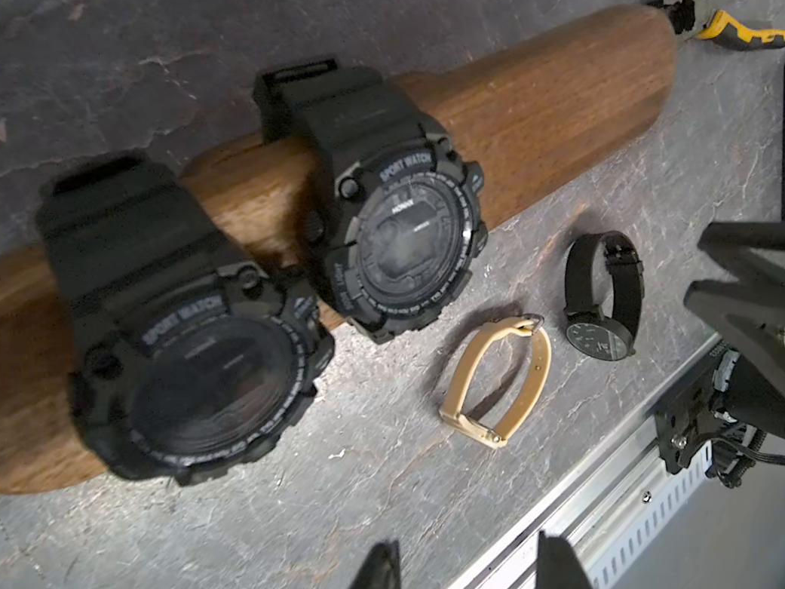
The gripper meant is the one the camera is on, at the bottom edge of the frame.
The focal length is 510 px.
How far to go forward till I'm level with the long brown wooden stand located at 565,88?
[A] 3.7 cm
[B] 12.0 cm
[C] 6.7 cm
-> [B]
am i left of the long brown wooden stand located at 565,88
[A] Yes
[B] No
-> [A]
